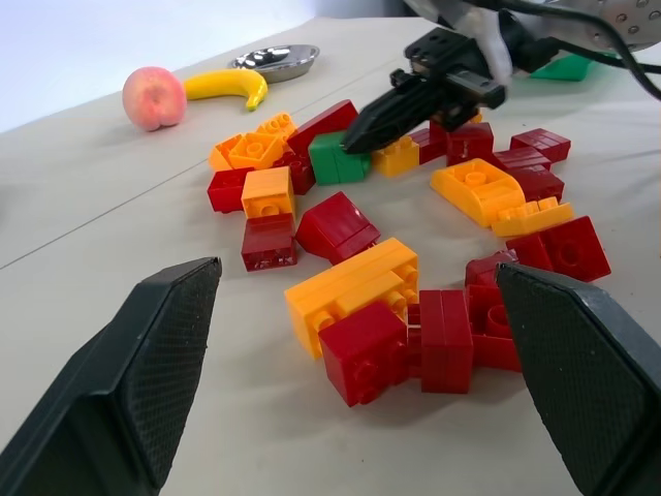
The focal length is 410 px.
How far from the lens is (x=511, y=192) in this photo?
243mm

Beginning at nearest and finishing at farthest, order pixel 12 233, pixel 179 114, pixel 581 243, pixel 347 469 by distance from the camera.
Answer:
pixel 347 469 → pixel 581 243 → pixel 12 233 → pixel 179 114

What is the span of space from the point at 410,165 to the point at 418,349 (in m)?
0.192

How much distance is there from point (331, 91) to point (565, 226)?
38.8 cm

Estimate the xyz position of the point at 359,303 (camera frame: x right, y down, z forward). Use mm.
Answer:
(13, 23, 175)

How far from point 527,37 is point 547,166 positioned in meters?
0.087

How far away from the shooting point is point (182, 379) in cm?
7.7

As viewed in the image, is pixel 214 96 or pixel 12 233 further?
pixel 214 96

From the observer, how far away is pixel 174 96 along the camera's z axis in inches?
17.90

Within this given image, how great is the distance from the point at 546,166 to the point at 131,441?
0.954ft

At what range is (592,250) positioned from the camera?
0.195 m

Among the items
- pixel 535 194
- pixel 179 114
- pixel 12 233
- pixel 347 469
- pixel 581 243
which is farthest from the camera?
pixel 179 114

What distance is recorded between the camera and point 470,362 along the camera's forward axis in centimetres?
15.7

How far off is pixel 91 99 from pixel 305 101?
37.5cm

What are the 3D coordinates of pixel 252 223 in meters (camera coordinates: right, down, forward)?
(-0.051, -0.017, 0.267)

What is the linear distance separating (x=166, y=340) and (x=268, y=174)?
0.227m

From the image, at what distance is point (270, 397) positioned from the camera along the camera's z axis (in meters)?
0.179

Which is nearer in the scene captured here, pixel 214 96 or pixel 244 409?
pixel 244 409

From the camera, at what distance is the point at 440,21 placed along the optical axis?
27.3 cm

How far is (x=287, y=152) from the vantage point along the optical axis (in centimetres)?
32.2

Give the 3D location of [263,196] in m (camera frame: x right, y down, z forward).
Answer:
(-0.043, -0.034, 0.264)

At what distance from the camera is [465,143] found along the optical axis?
0.291 metres

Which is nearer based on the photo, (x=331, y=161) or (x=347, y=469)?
(x=347, y=469)
